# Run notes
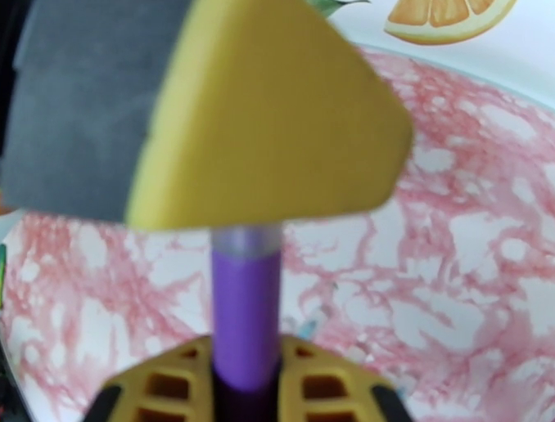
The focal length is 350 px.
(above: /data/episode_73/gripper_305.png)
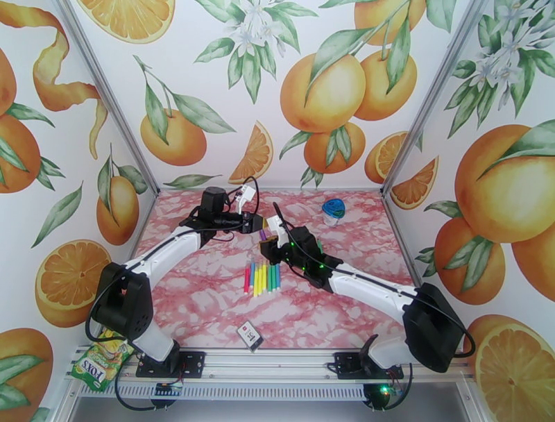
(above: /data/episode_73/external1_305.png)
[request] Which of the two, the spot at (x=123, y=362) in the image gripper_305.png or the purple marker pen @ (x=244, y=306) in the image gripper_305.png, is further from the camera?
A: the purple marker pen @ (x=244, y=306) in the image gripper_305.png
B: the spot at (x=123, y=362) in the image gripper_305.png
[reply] B
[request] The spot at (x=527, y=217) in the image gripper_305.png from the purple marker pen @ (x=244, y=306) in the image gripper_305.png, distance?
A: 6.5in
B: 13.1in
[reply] B
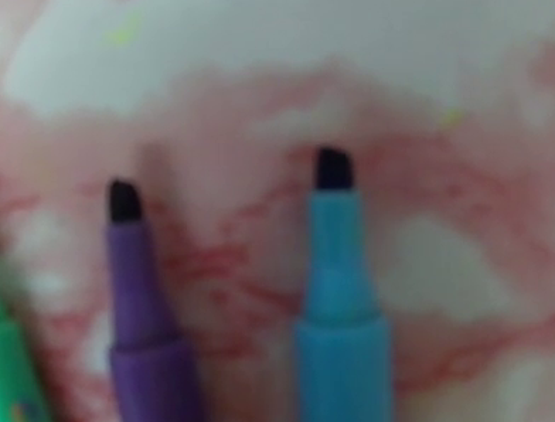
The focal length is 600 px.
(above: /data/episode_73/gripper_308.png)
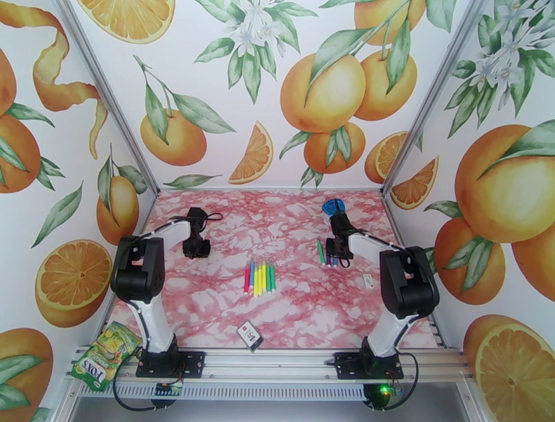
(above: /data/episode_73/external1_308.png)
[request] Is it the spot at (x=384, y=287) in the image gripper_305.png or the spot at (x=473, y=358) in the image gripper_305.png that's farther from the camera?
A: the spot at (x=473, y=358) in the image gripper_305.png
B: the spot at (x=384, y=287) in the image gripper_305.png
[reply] B
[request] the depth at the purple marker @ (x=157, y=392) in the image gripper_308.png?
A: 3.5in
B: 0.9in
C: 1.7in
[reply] A
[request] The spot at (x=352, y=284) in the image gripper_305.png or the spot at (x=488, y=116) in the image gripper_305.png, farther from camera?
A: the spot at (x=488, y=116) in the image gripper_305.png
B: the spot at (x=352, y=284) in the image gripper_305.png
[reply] A
